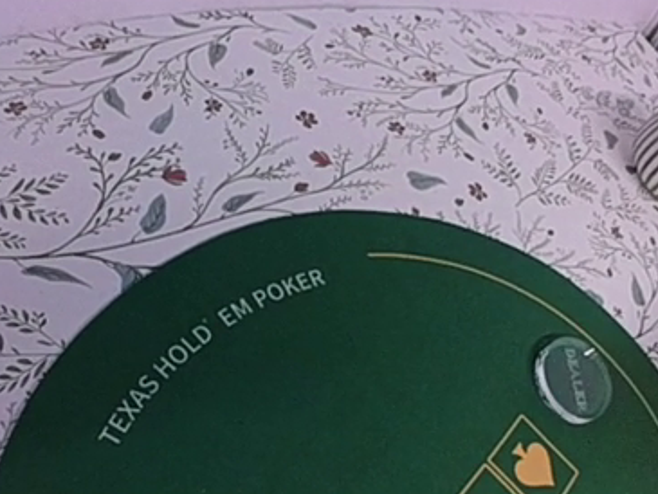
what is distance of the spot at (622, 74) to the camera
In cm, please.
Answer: 68.1 cm
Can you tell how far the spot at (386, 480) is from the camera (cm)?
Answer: 31.6 cm
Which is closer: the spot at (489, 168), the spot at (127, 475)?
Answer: the spot at (127, 475)
